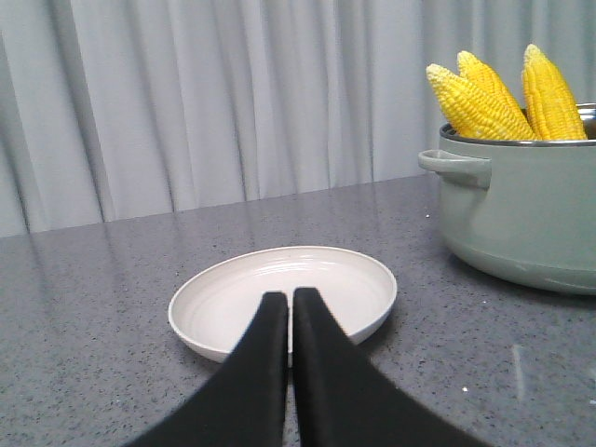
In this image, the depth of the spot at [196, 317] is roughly 40.7 cm.
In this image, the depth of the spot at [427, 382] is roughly 31.4 cm.
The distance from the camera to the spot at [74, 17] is 71.6 cm.
